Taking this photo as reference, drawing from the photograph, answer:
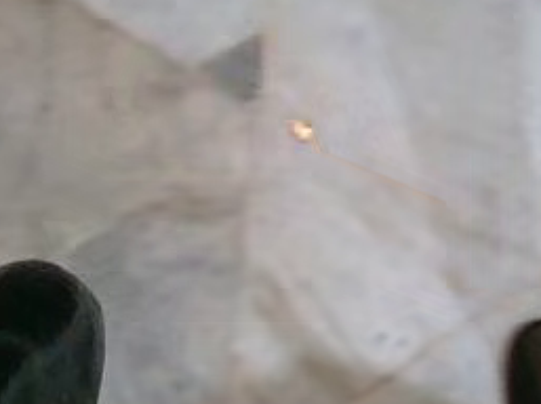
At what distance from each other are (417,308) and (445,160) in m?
0.113

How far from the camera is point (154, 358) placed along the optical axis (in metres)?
0.679

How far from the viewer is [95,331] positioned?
99 mm

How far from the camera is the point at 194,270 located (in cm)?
67.9

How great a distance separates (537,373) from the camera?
0.605m

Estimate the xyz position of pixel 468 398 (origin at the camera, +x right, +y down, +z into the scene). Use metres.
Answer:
(0.146, 0.147, 0.629)

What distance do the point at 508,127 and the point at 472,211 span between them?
2.68 inches

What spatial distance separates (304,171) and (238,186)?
53mm

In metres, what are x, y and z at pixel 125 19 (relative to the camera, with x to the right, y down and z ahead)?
(-0.116, -0.145, 0.708)

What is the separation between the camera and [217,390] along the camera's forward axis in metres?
0.667

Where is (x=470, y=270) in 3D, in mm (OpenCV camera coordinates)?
(149, 51, 637)

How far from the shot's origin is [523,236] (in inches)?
24.86

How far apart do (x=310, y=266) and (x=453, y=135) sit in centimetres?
14.6

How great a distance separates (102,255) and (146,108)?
0.122m

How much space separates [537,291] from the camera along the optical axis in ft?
2.053

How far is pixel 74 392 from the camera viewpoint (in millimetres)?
92

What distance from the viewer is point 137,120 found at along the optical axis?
0.699 meters
